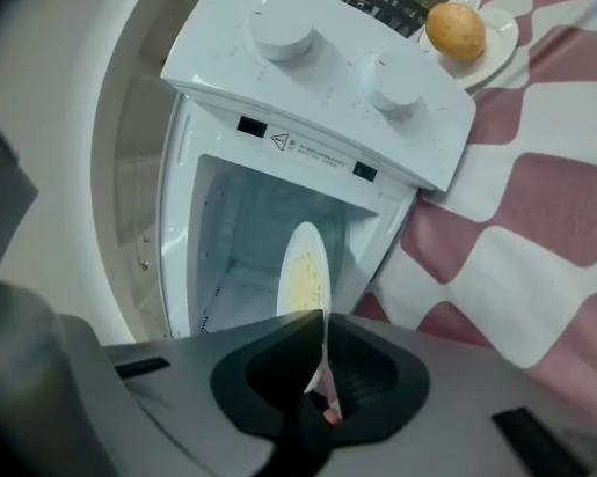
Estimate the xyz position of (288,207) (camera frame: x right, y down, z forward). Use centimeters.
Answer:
(-2.6, -7.3, 41.4)

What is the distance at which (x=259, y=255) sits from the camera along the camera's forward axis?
46.5 cm

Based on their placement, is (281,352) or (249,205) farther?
(249,205)

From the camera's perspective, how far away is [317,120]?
0.320 feet

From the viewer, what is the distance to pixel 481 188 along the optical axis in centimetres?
9.2

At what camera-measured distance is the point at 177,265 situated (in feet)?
0.577

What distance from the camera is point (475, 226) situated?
96 mm

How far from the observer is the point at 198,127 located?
0.119m

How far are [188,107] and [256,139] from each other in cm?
6.4

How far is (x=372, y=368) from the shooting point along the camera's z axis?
64 mm

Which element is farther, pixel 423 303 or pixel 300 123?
pixel 423 303

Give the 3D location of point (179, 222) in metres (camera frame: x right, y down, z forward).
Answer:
(-0.114, -0.013, 0.155)

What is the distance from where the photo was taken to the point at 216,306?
1.084 ft

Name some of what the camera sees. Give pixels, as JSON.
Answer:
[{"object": "small plate", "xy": [501, 42]}]

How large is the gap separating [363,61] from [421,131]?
0.068 meters

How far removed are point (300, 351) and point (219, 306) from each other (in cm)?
30.3

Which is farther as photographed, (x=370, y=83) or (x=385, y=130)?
(x=385, y=130)

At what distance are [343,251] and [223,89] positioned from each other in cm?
19.9
